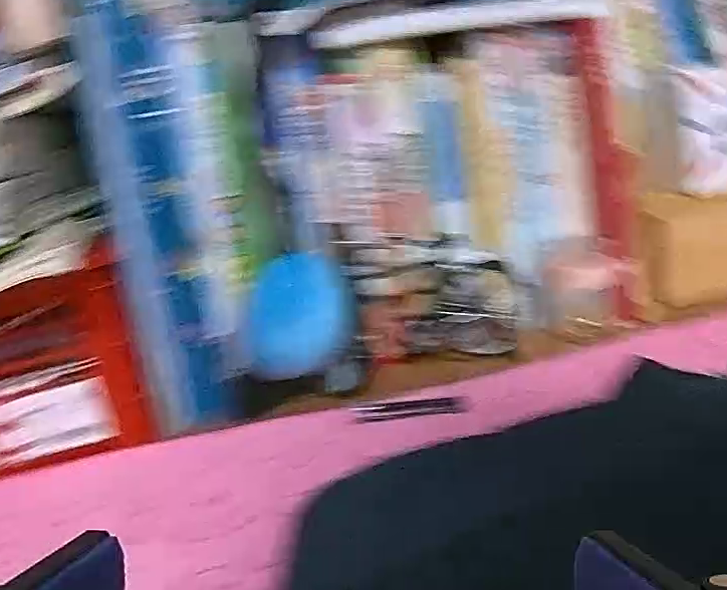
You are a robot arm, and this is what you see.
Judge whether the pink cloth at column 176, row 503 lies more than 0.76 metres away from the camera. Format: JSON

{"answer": false}

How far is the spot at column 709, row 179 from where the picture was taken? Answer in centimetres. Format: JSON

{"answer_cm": 52.5}

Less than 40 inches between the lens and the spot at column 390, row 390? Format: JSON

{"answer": true}

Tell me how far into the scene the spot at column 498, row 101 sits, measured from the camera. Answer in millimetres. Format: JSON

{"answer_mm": 527}

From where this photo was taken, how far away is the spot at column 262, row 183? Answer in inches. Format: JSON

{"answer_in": 18.8}

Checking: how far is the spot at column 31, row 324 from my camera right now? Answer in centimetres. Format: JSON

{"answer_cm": 43.3}

